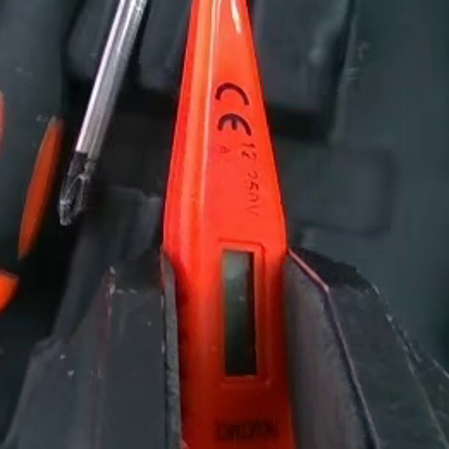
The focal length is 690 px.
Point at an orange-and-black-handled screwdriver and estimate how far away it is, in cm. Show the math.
Pixel: (226, 245)
Edges: (163, 235), (284, 231)
Span in pixels = sqrt((284 - 163)^2 + (235 - 231)^2) = 121 px
Real span: about 1.7 cm
Distance = focal length * real span / span in pixels = 690 * 1.7 / 121 = 9.7 cm
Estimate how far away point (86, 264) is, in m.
0.139
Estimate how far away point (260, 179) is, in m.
0.101
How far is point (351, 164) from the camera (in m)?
0.138
